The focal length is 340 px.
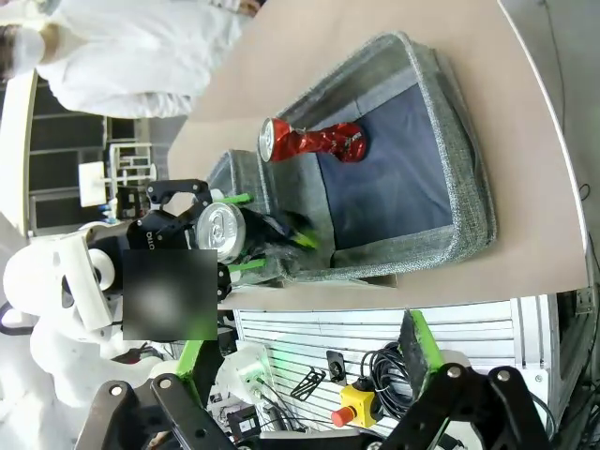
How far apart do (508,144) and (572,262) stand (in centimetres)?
12.5

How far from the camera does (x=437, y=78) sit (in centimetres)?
28.3

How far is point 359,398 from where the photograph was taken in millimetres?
616

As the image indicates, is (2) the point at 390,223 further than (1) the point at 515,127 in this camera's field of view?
Yes

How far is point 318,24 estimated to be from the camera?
0.47 meters

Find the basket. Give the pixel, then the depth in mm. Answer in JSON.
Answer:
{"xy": [450, 123], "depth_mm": 270}

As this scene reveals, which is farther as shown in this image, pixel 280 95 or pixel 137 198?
pixel 137 198

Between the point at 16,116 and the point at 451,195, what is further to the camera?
the point at 16,116

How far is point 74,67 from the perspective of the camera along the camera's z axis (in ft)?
2.60

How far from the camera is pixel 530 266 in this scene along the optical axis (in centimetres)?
27.1

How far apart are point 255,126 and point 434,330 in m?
0.51

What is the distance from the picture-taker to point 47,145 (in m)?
4.41

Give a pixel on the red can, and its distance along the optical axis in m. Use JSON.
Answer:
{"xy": [314, 141], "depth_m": 0.387}

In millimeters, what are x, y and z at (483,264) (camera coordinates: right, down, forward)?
(186, 33, 313)

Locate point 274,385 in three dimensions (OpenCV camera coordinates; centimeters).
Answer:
(-8.6, 48.4, 100.1)

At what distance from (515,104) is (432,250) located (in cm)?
17.7

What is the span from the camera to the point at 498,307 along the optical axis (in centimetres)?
42.4

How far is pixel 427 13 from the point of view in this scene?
317 mm

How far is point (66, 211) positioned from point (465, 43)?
6.10 m
